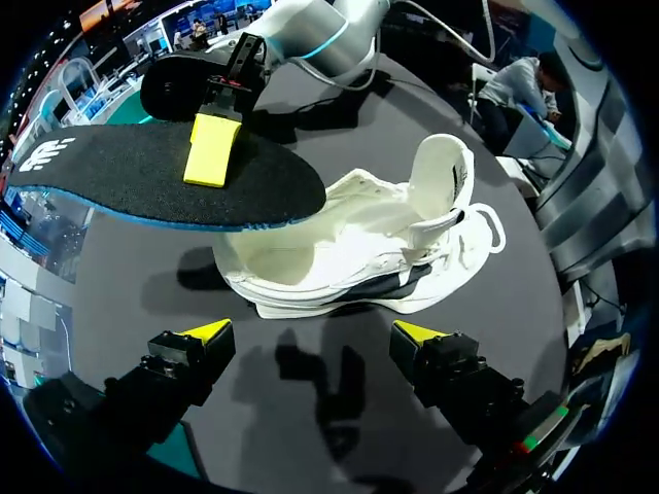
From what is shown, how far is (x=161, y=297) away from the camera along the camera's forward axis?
23.3cm

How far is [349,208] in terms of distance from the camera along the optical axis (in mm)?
185

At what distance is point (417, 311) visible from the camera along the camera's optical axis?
0.716ft

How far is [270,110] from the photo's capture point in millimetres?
397

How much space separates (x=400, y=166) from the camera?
12.16 inches

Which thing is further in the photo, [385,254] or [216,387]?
[216,387]

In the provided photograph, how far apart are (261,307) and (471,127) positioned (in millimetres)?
561

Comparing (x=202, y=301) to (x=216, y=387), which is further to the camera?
(x=202, y=301)

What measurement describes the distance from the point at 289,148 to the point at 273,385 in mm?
340

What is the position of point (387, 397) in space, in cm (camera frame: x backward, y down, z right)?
(-18.1, 15.9, 6.8)

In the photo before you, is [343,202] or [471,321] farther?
[471,321]

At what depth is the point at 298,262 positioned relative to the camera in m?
0.234

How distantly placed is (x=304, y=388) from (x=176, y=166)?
22.0 cm

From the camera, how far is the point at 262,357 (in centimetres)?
20.4

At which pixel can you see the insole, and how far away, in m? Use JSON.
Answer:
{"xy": [154, 175], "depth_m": 0.077}

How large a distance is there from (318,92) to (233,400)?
23.62 inches

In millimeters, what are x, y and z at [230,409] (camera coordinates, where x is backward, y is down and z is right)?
(-176, 182, -103)

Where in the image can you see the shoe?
(360,258)

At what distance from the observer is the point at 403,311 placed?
0.211 meters
